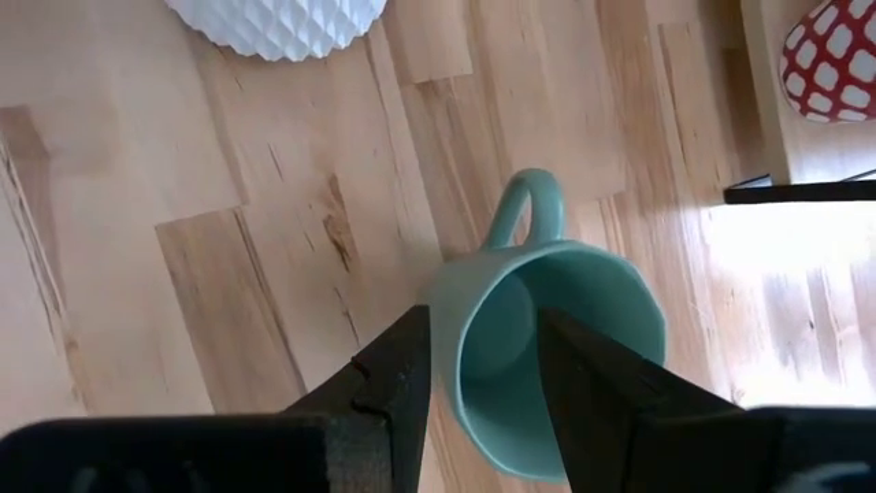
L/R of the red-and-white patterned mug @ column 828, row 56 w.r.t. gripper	right
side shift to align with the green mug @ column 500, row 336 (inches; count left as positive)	-0.8
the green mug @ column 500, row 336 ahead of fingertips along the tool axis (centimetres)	12.0
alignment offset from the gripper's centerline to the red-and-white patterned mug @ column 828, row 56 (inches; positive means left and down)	[-7.3, -2.7]
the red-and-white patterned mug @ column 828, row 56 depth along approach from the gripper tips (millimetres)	150
